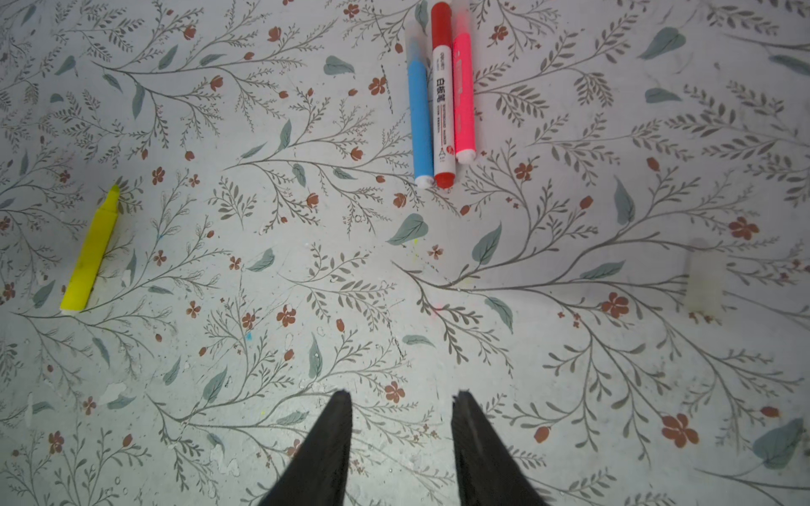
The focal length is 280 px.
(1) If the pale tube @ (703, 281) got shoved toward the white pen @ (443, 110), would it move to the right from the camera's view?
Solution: no
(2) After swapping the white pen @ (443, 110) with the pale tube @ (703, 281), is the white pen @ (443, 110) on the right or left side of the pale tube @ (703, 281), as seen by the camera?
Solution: right
